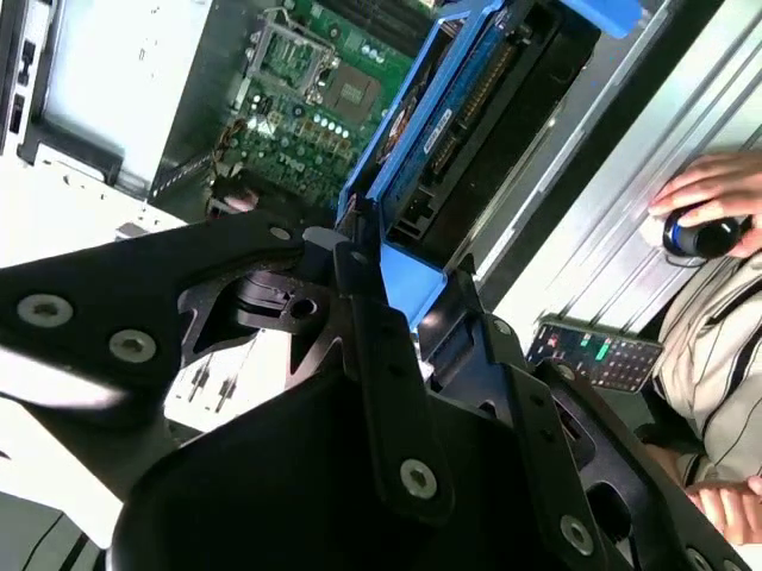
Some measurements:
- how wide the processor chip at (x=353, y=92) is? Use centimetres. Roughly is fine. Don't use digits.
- four centimetres
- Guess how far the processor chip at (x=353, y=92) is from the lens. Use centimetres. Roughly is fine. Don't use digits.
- forty-three centimetres
